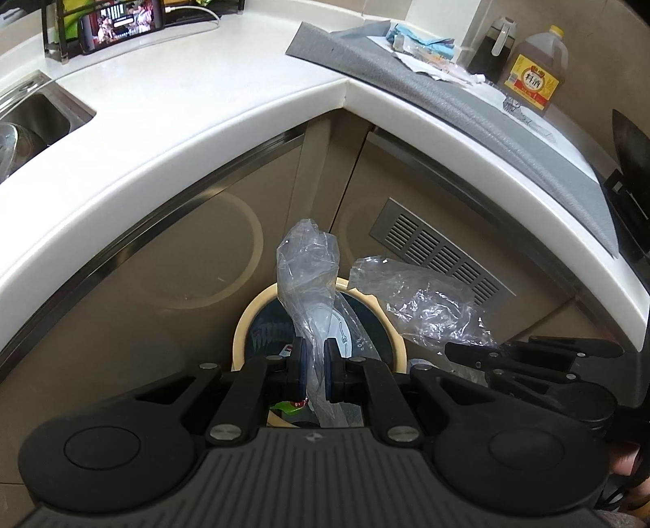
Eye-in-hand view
[request] What's the camera's distance to point (240, 131)? I need it in cm.
[reply] 21.6 cm.
[request] What's the camera's distance to point (127, 286)? I need it in cm.
[reply] 22.1 cm.
[request] What's the camera's distance to point (115, 312)? I need it in cm.
[reply] 22.3 cm.
[request] What's the camera's distance to point (367, 364)? I need it in cm.
[reply] 10.1 cm.
[request] What's the camera's distance to point (81, 158)? I need it in cm.
[reply] 15.5 cm.
[request] What's the camera's distance to point (498, 310)? I need it in cm.
[reply] 39.2 cm.
[request] distance camera point (567, 311)
I need it in cm.
[reply] 30.8 cm.
